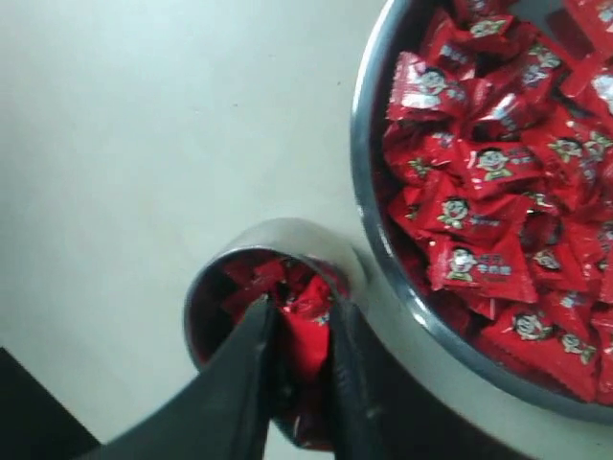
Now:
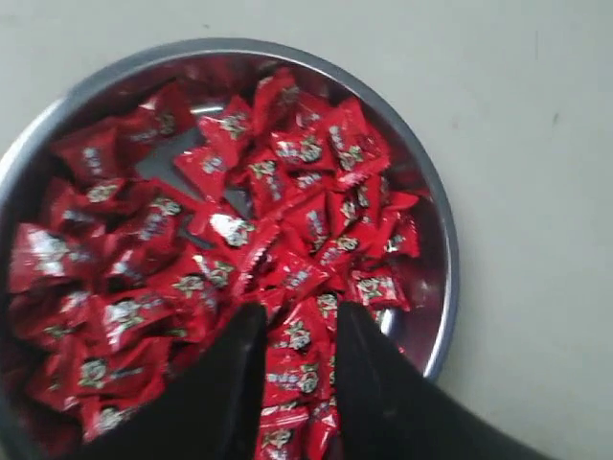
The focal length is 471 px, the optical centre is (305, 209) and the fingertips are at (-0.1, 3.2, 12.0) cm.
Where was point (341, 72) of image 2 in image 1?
out of view
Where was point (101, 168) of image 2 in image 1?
[483, 2]
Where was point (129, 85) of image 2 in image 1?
out of view
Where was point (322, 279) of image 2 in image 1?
out of view
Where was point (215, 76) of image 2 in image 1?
out of view
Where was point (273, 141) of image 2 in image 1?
out of view
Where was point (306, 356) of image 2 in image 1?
out of view
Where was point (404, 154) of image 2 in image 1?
out of view
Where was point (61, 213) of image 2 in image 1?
[439, 48]
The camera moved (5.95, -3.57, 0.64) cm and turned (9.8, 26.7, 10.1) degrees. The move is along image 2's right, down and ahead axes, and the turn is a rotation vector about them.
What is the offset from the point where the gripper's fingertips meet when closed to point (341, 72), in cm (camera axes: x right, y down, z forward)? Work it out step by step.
Same point in image 1: out of view, so can't triangulate
Estimated depth ≈ 25.4 cm
Right of the camera = (x − centre x) × depth / focal length = (341 − 305) × 25.4 / 471 = 1.9 cm
Down from the camera = (y − centre y) × depth / focal length = (72 − 209) × 25.4 / 471 = -7.4 cm
Offset = (right, down, depth) − fingertips = (1.9, -7.4, 25.4) − (-0.1, 3.2, 12.0) = (2.0, -10.6, 13.4) cm
Between the fingers? no
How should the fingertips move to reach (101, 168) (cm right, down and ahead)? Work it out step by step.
Same point in image 1: (483, 2)
Lens distortion: small
With the camera's turn undone = (483, 2) rotated by (-9.8, -26.7, -10.1) degrees = (225, 93)
Parallax in x = 225 − 101 = 124 px
Pixels from centre = 225 − 305 = -80 px
Depth = (focal length × move right − pixels from centre × move ahead) / parallax = (471 × 5.95 − (-80) × 0.64) / 124 = (2802.45 − (-51.2)) / 124 = 2853.65 / 124 = 23.0 cm
Right of the camera = (x − centre x) × depth / focal length = (101 − 305) × 23.0 / 471 = -10.0 cm
Down from the camera = (y − centre y) × depth / focal length = (168 − 209) × 23.0 / 471 = -2.0 cm
Offset = (right, down, depth) − fingertips = (-10.0, -2.0, 23.0) − (-0.1, 3.2, 12.0) = (-9.9, -5.2, 11.0) cm
Between the fingers? no
